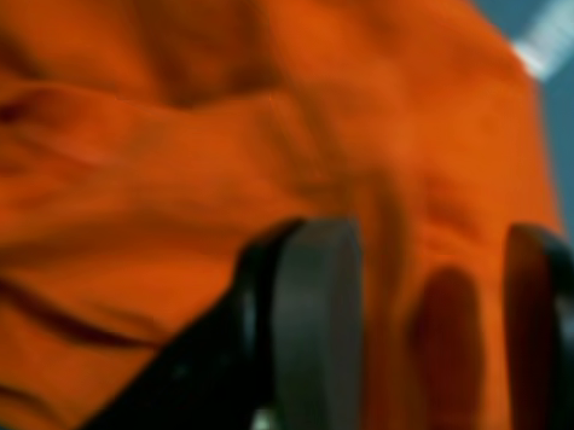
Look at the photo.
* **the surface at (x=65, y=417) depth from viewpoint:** 7.8 in
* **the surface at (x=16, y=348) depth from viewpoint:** 8.1 in
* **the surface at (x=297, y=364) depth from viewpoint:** 3.4 in
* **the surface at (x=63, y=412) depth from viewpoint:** 7.8 in
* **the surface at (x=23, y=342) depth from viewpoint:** 8.1 in
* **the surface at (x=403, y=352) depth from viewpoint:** 5.9 in
